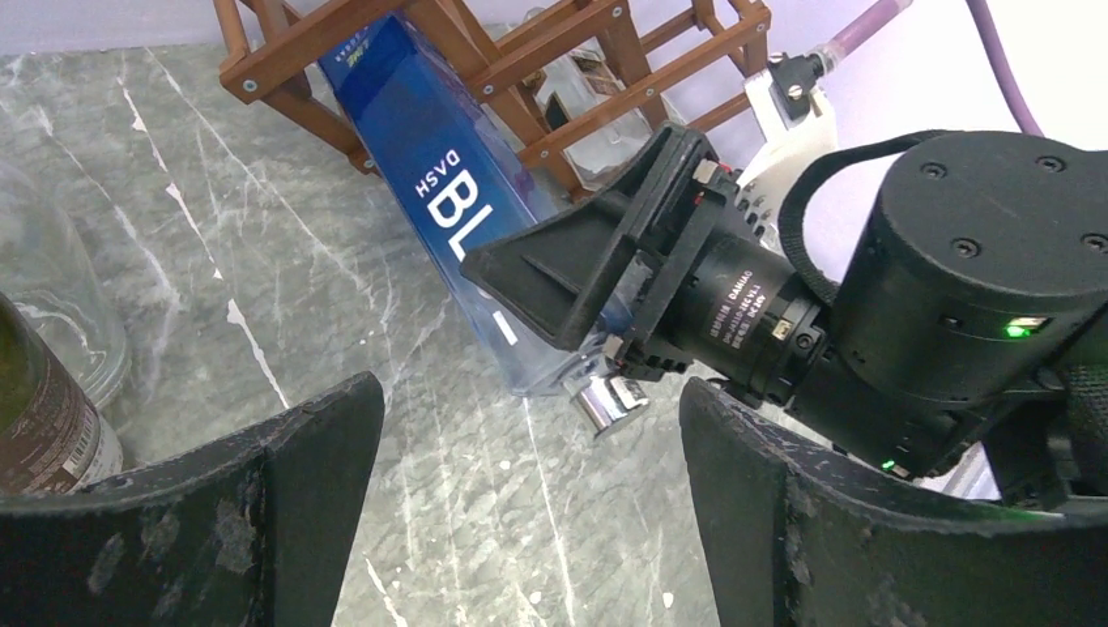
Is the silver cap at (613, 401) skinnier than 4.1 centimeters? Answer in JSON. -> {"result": true}
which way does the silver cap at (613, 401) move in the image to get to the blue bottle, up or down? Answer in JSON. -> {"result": "up"}
